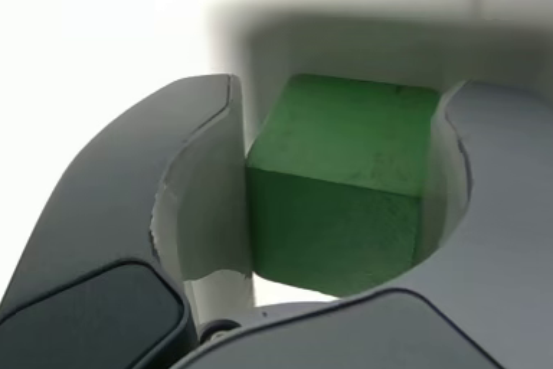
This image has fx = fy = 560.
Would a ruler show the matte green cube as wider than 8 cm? No
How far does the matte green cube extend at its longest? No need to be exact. Around 5 cm long.
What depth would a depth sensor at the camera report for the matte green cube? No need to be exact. 12 cm, roughly.
